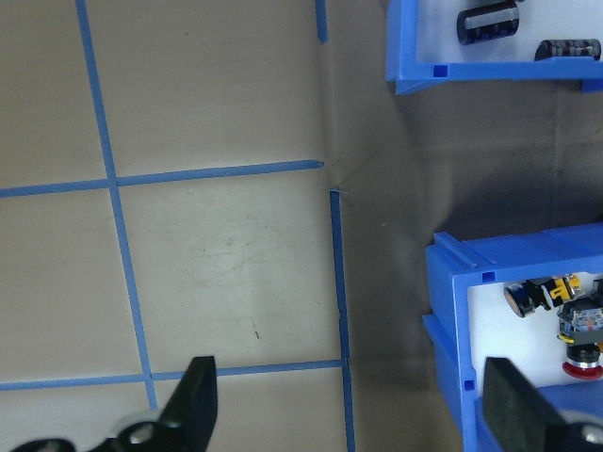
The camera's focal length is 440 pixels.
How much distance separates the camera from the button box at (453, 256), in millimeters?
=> From the lens, the button box at (453, 256) is about 409 millimeters away.
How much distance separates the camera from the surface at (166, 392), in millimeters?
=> From the lens, the surface at (166, 392) is about 531 millimeters away.
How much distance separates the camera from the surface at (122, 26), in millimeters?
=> From the lens, the surface at (122, 26) is about 441 millimeters away.
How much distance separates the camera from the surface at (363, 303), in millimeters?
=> From the lens, the surface at (363, 303) is about 501 millimeters away.
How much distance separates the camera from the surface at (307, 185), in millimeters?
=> From the lens, the surface at (307, 185) is about 473 millimeters away.
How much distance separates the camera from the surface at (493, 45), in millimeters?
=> From the lens, the surface at (493, 45) is about 432 millimeters away.
